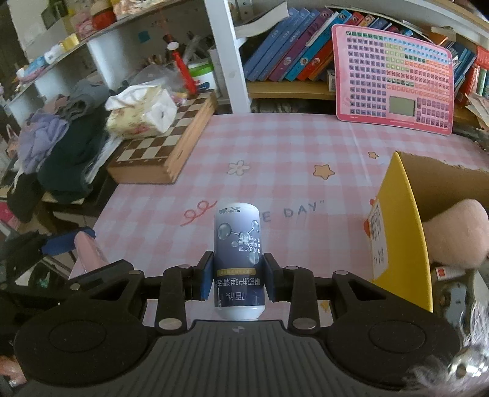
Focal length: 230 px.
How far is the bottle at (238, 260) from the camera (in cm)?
13.4
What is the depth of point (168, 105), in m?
0.413
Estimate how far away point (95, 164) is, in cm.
41.5
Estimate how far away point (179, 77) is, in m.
0.484
